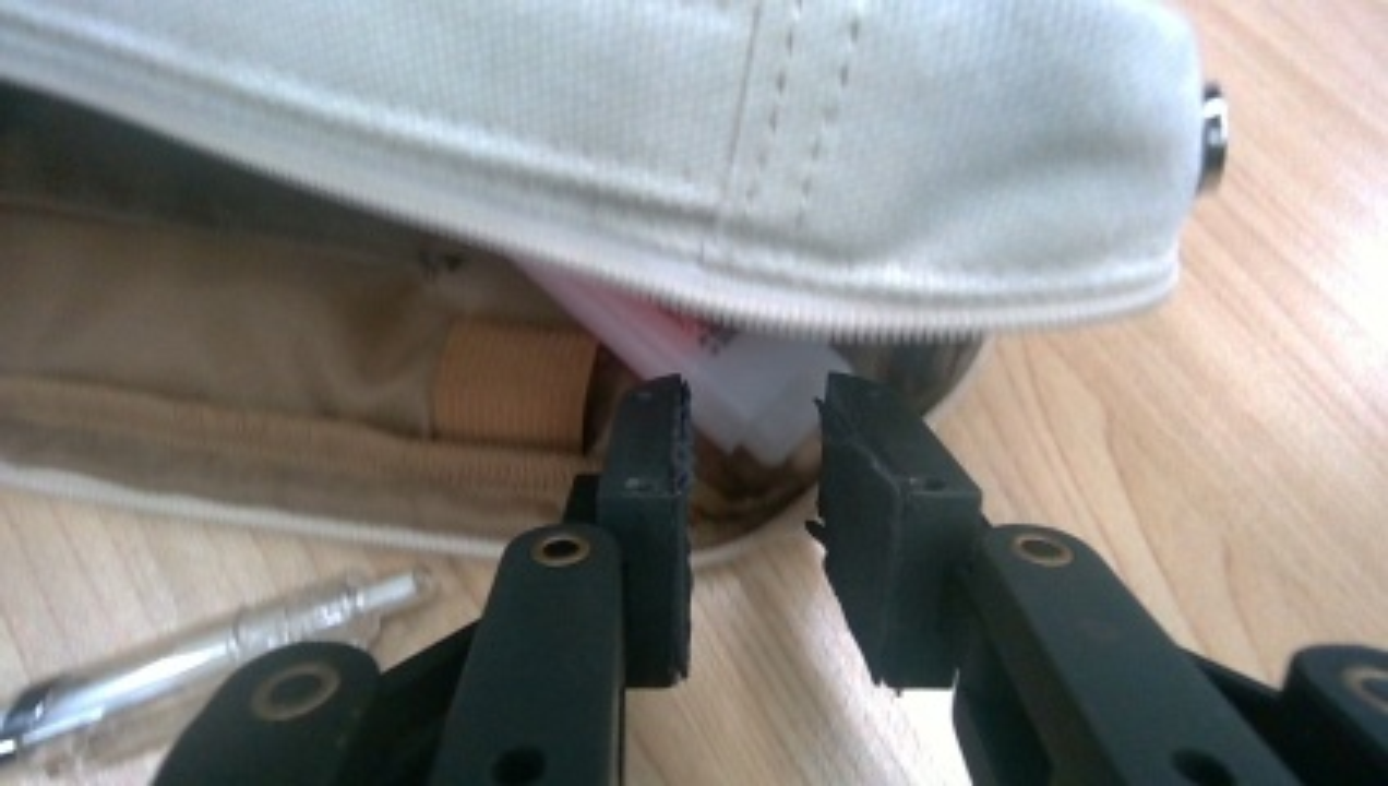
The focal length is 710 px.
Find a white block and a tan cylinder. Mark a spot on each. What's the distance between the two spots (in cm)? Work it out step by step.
White block: at (761, 368), depth ≈ 10.3 cm
Tan cylinder: at (509, 384), depth ≈ 10.0 cm
Gap in the image plane ≈ 3.6 cm
Depth gap = 10.3 - 10.0 = 0.3 cm
Distance = sqrt(gap in the image plane^2 + depth gap^2) = sqrt(3.6^2 + 0.3^2) = 3.6 cm
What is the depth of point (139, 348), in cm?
12.6
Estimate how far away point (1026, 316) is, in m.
0.060
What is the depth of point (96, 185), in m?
0.134
